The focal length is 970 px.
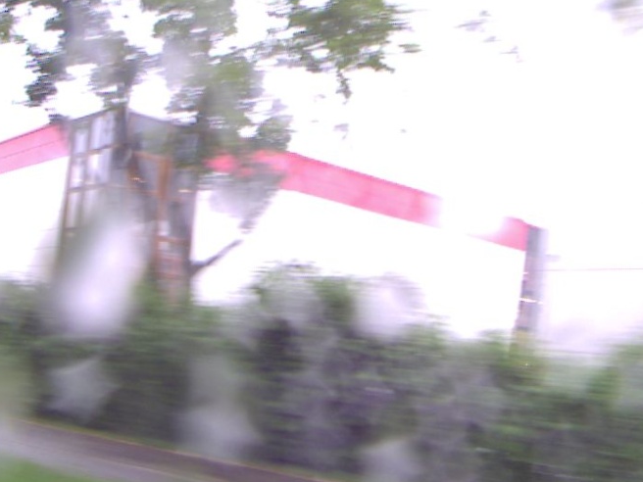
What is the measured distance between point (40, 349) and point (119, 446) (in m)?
3.82

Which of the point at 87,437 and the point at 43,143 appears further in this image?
the point at 43,143

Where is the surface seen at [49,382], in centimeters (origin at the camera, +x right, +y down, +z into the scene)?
(-494, 248, 1742)

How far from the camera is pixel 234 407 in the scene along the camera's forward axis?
48.3ft

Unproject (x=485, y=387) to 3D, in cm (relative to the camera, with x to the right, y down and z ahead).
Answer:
(217, 186, 1261)

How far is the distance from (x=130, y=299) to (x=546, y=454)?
8.14 meters

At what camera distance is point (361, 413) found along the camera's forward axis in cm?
1389

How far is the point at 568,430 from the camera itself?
1215 centimetres

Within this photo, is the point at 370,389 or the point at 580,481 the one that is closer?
the point at 580,481

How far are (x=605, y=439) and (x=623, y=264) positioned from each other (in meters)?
14.5

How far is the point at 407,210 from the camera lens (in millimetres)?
39774

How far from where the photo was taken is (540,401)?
12665mm

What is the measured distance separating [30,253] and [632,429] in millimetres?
28678

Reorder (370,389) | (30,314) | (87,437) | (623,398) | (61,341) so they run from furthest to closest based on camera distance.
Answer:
(30,314), (61,341), (87,437), (370,389), (623,398)

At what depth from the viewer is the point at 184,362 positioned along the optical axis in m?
15.6

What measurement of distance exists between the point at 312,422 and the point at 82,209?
21.6m

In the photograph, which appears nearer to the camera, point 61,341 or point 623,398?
point 623,398

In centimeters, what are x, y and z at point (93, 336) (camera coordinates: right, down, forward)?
(-406, 164, 1719)

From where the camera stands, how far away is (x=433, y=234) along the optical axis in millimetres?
40681

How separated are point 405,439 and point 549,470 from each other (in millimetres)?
2718

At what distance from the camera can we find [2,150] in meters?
40.6

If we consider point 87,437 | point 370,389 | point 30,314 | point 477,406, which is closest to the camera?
point 477,406

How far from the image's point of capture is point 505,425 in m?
12.6
